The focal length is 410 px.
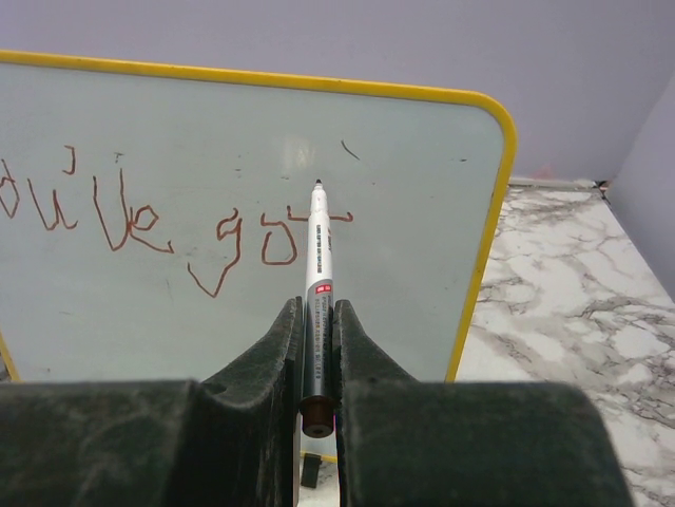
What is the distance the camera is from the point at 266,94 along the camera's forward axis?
205mm

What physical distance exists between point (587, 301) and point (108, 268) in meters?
0.48

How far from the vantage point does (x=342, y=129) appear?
8.14 inches

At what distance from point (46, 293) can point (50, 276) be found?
0.02 metres

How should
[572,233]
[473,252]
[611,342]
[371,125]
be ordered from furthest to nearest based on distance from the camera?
1. [572,233]
2. [611,342]
3. [473,252]
4. [371,125]

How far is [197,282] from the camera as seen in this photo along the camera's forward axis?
26.3cm

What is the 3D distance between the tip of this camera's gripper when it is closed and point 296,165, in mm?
98

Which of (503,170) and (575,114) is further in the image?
(575,114)

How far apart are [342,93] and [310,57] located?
0.38m

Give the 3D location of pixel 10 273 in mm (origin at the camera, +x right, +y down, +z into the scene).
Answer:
(-231, 11, 285)

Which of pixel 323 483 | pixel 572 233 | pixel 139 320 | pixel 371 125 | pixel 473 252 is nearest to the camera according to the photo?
pixel 371 125

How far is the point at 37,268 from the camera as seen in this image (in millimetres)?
279

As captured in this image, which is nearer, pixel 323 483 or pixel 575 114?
pixel 323 483

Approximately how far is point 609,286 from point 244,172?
1.525ft

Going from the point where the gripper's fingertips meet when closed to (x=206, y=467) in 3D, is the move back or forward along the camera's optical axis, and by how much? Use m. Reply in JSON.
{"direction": "back", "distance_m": 0.106}

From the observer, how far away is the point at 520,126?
59.8cm

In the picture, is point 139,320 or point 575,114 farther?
point 575,114

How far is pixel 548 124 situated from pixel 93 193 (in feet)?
1.94

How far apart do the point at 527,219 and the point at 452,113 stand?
432 millimetres

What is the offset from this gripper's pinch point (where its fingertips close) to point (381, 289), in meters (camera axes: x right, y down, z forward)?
(0.030, 0.000, 0.095)

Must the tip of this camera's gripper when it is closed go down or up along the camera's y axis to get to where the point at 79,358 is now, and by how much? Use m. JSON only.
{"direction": "down", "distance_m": 0.059}

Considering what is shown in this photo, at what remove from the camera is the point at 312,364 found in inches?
4.47

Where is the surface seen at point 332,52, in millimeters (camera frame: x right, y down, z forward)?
(-10, -263, 529)

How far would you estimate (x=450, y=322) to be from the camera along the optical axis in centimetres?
24.8

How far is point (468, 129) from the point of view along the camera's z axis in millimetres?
198

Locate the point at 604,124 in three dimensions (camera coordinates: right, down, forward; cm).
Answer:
(38.4, -19.2, 59.4)

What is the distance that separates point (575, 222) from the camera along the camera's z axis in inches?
22.60
